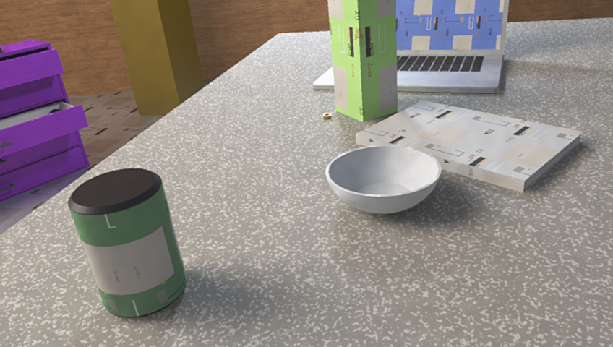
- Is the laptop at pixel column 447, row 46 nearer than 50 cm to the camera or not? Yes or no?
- no
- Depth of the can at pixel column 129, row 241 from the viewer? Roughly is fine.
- 39 cm
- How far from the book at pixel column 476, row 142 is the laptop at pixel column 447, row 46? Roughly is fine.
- 48 cm
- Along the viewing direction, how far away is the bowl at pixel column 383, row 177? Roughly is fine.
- 59 cm
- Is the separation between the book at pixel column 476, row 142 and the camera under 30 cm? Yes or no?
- no
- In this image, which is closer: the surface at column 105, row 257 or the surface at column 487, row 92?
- the surface at column 105, row 257
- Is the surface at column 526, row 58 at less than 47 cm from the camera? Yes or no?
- no
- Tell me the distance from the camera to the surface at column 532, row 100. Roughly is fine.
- 79 cm
